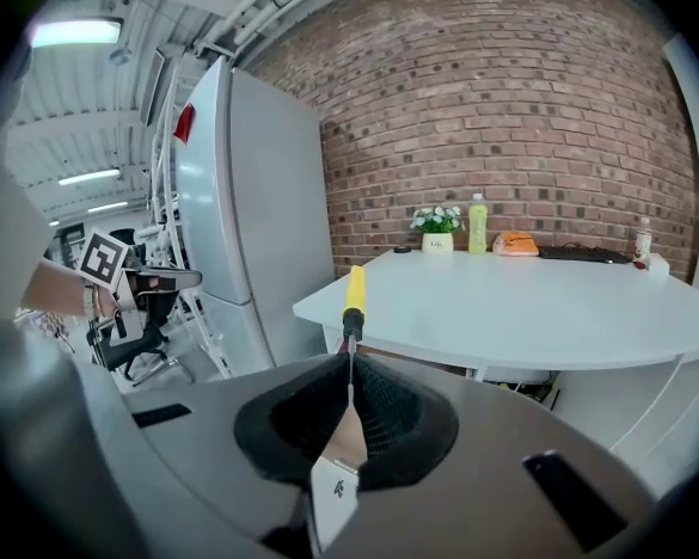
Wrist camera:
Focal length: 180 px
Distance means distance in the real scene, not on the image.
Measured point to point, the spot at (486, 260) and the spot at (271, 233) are 73.2cm apart.
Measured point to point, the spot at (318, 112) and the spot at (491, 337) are 121.4cm apart.
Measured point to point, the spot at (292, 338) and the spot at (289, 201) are 56.1cm apart.
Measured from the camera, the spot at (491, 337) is 20.2cm away.
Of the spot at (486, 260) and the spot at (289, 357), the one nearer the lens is the spot at (486, 260).
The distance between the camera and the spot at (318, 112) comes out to 77.0cm.
